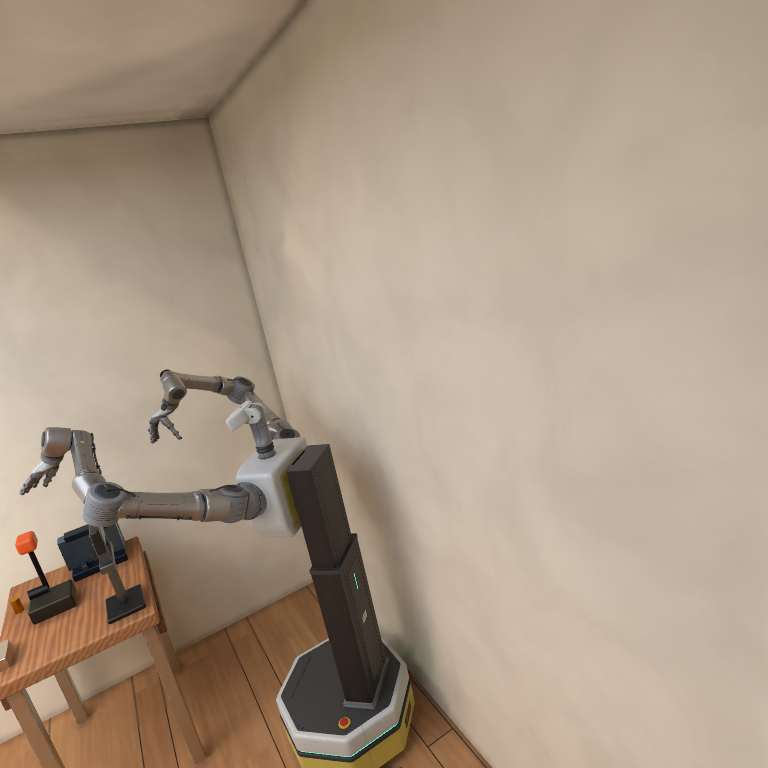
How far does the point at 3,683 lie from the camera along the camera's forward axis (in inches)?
72.04

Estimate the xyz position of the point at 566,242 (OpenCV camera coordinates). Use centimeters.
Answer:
(34.0, -26.4, 97.7)

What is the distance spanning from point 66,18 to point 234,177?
118.6 centimetres

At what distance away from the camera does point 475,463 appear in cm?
147.4

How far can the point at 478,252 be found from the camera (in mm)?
1194

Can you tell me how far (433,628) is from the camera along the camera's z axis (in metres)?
2.114

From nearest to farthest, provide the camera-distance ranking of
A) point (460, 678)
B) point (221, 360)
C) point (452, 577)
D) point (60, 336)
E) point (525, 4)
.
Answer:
point (525, 4) < point (452, 577) < point (460, 678) < point (60, 336) < point (221, 360)

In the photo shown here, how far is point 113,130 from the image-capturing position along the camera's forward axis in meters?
2.386

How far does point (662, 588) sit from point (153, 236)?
2508 millimetres

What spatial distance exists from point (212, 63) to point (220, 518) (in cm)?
157.6

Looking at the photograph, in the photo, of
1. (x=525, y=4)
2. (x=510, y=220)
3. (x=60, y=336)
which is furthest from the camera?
(x=60, y=336)

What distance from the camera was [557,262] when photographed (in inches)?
39.74

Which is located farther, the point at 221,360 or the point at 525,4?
the point at 221,360

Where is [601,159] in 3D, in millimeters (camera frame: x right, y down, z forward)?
(359, -371, 866)

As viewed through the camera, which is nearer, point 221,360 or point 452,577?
point 452,577

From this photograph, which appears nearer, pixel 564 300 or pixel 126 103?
pixel 564 300

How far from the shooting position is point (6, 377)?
2.342 metres

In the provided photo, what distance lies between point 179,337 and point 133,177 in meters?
0.773

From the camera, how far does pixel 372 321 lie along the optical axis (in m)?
1.746

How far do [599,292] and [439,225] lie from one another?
47.6 cm

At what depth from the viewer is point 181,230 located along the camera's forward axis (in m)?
2.598

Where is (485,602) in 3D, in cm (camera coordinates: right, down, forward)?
(32.4, 69.7, 167.4)

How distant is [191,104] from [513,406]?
6.606ft
